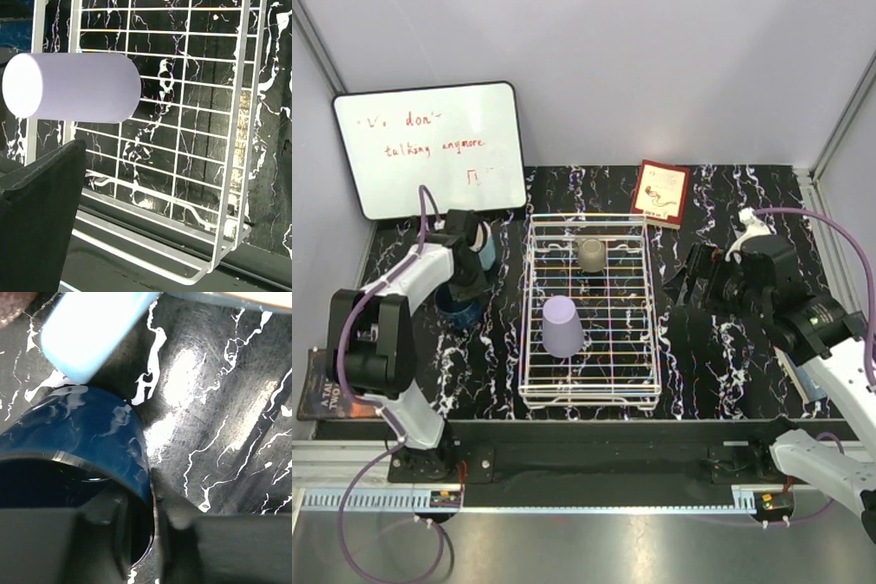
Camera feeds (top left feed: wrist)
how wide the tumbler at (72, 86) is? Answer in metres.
Around 0.068 metres

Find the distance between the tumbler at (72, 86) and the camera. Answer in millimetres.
Around 324 millimetres

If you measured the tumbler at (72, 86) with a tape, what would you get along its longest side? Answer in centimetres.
Around 14.4 centimetres

